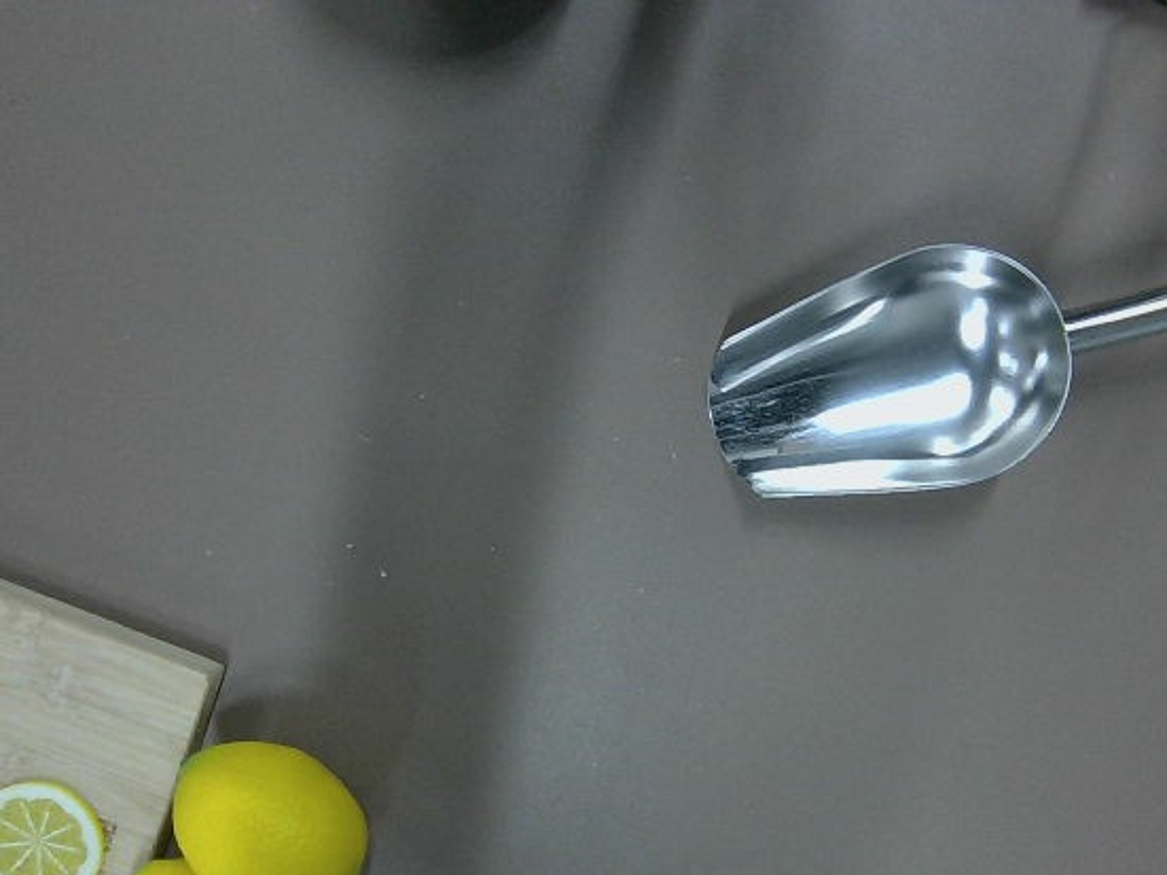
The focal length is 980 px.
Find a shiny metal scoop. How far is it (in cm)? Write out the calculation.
Pixel: (920, 371)
Opposite edges: (968, 247), (1047, 432)
Size in pixels = sqrt((1047 - 968)^2 + (432 - 247)^2) = 201 px
Physical size ≈ 8.2 cm
Distance from the camera = focal length * physical size / size in pixels = 980 * 8.2 / 201 = 40.0 cm
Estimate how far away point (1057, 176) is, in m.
0.427
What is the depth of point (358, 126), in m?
0.423
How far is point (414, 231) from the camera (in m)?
0.429
